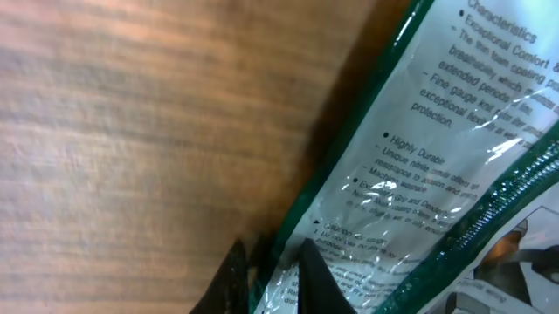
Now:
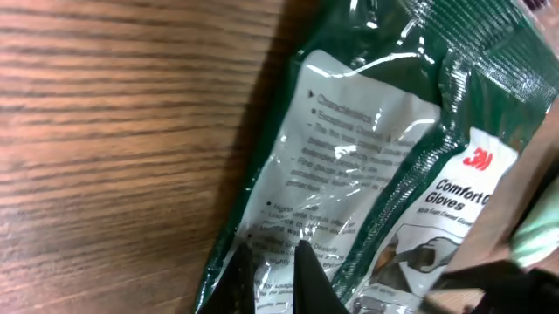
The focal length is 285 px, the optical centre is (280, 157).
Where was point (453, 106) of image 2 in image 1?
out of view
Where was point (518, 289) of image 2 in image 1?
out of view
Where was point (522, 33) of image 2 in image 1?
out of view
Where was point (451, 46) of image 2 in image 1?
out of view
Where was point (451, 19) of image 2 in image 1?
out of view
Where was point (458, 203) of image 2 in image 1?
out of view
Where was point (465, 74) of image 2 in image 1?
out of view
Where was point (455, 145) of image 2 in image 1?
out of view
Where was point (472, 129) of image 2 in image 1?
out of view
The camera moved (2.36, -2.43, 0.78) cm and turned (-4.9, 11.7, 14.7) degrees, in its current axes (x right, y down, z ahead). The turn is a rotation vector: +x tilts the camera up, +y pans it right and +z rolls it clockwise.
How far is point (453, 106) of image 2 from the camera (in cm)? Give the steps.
Match in image 1: out of view, so can't triangulate
Estimated depth ≈ 10.4 cm
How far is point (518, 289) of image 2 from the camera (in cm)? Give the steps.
Match in image 1: out of view, so can't triangulate
Estimated depth ≈ 18.1 cm
